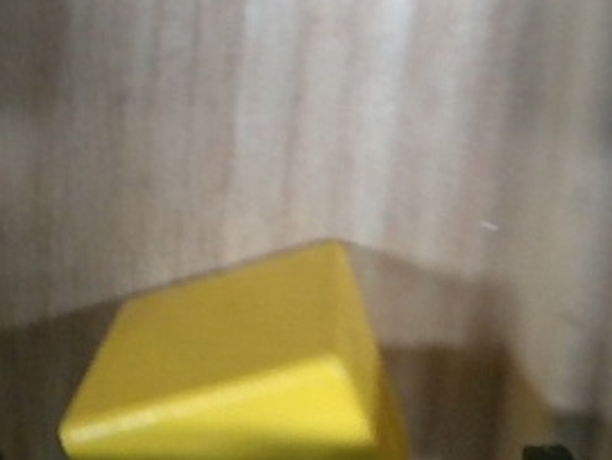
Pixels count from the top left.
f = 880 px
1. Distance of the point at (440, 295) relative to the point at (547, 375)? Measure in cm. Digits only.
3.2
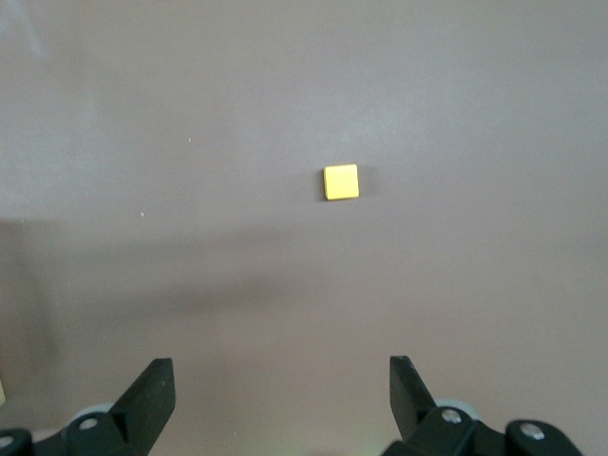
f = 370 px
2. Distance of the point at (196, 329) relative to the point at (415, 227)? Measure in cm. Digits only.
43.4
